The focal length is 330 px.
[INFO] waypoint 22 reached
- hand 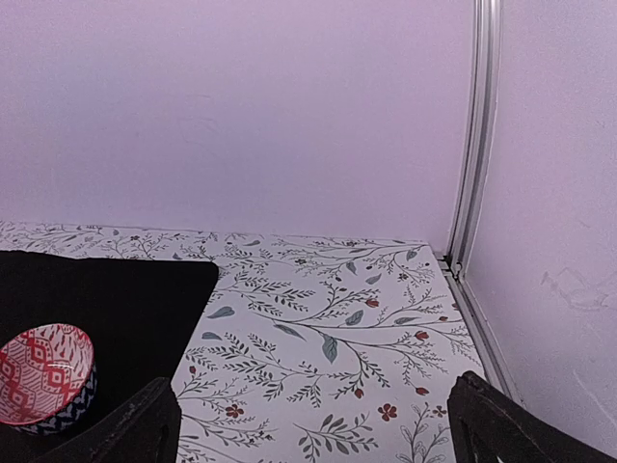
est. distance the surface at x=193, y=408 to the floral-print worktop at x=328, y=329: 15.9 centimetres.
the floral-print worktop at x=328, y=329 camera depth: 33.4 centimetres.
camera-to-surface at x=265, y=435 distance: 21.9 centimetres.
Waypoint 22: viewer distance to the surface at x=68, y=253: 46.0 centimetres.
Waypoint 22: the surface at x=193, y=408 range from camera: 23.7 centimetres.
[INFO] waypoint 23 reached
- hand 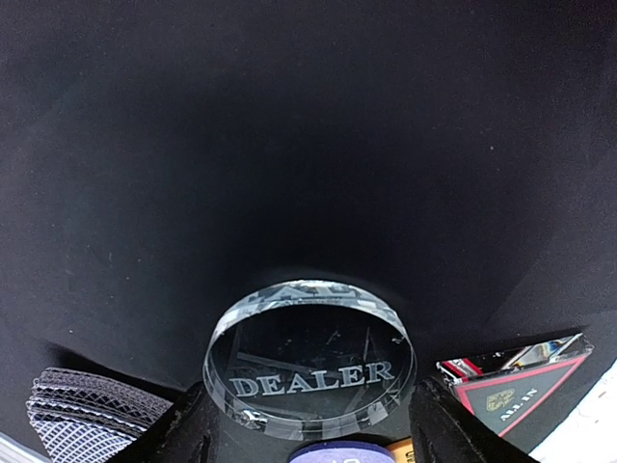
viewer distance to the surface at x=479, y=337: 9.0 centimetres.
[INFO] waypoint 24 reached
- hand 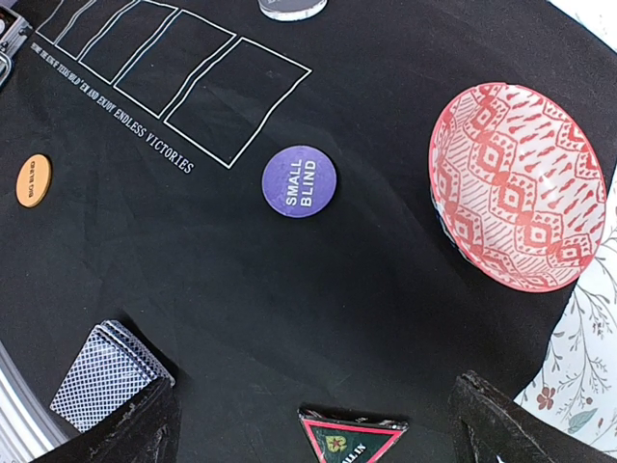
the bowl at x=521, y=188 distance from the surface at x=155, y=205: 24.8 centimetres.
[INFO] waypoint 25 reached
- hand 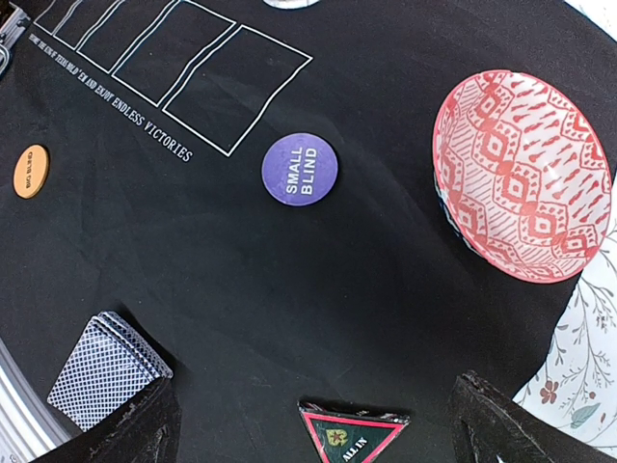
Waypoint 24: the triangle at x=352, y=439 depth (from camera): 16.8 centimetres.
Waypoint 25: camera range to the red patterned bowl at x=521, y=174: 18.1 centimetres.
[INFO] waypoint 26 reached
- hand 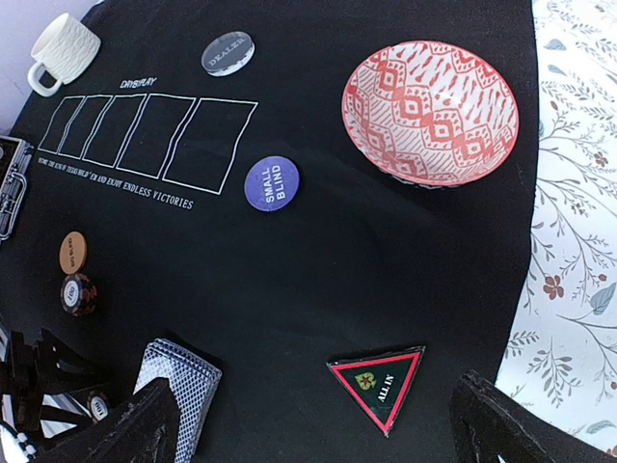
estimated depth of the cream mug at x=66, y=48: 35.1 centimetres.
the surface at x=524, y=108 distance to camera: 22.8 centimetres.
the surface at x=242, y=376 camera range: 22.8 centimetres.
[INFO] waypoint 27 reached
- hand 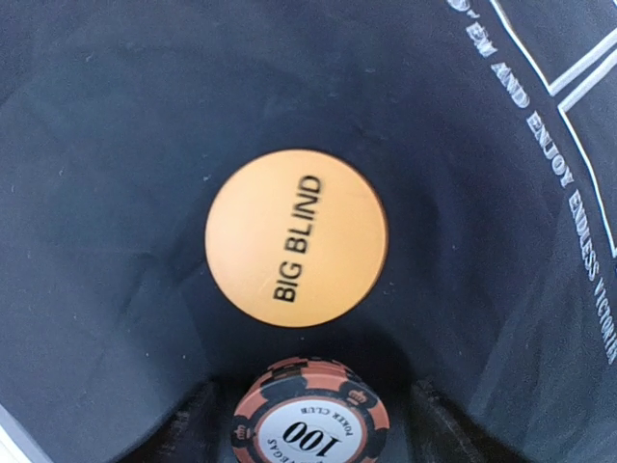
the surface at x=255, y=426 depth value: 6.9 centimetres.
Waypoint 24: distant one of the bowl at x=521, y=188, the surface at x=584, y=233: The bowl at x=521, y=188.
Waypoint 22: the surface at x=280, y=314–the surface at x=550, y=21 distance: 43.3 centimetres.
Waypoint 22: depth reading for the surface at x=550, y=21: 22.4 centimetres.
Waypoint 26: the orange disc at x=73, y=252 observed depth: 29.8 centimetres.
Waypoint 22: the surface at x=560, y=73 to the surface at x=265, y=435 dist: 41.5 centimetres.
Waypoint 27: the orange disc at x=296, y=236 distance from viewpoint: 8.6 centimetres.
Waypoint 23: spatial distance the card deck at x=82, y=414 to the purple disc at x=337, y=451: 9.4 centimetres.
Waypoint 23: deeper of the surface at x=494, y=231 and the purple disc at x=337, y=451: The purple disc at x=337, y=451.
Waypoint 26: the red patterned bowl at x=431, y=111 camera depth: 23.6 centimetres.
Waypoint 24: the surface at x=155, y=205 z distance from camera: 21.1 centimetres.
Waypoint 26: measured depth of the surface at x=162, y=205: 28.5 centimetres.
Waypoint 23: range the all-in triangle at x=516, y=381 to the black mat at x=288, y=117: 10.8 centimetres.
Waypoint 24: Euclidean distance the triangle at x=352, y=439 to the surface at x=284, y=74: 24.8 centimetres.
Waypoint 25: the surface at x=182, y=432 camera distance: 18.0 centimetres.
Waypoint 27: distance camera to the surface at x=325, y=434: 7.0 centimetres.
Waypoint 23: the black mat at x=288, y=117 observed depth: 6.4 centimetres.
